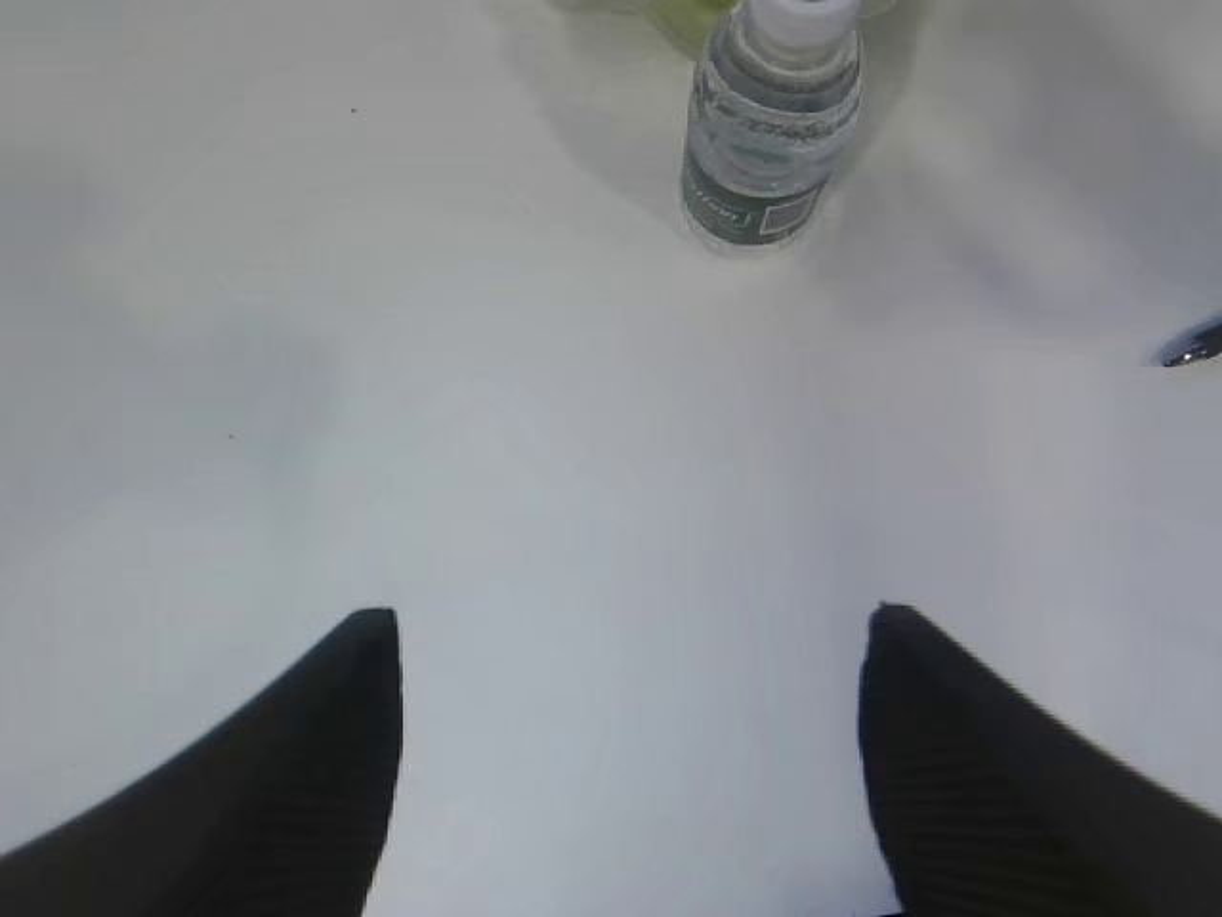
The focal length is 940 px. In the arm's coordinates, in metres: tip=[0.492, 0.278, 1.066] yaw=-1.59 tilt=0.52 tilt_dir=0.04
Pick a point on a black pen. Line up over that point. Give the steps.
Black pen: at (1186, 352)
Going straight down, the gripper lands at: (643, 603)
Gap right in the image ≈ 0.234 m
Gap up in the image ≈ 0.112 m
Image right, in the arm's axes = (cos(yaw), sin(yaw)) = (cos(-1.59), sin(-1.59)) = (-0.019, -1.000)
Image up, in the arm's axes = (-sin(yaw), cos(yaw)) = (1.000, -0.019)
Move = gap right × image right + gap up × image up = 0.234 × (-0.019, -1.000) + 0.112 × (1.000, -0.019) = (0.108, -0.236) m
Target = tip + move = (0.492, 0.278) + (0.108, -0.236) = (0.600, 0.042) m
Distance to move = √(0.108² + (-0.236)²) = 0.260 m
Lined up before moving (within 0.02 m)? 0.260 ≥ 0.02, so no
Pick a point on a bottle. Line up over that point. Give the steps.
Bottle: at (774, 106)
Going straight down, the gripper lands at: (643, 603)
Gap right in the image ≈ 0.041 m
Gap up in the image ≈ 0.162 m
Image right, in the arm's axes = (cos(yaw), sin(yaw)) = (cos(-1.59), sin(-1.59)) = (-0.019, -1.000)
Image up, in the arm's axes = (-sin(yaw), cos(yaw)) = (1.000, -0.019)
Move = gap right × image right + gap up × image up = 0.041 × (-0.019, -1.000) + 0.162 × (1.000, -0.019) = (0.161, -0.044) m
Target = tip + move = (0.492, 0.278) + (0.161, -0.044) = (0.653, 0.234) m
Distance to move = √(0.161² + (-0.044)²) = 0.167 m
Lined up before moving (within 0.02 m)? 0.167 ≥ 0.02, so no
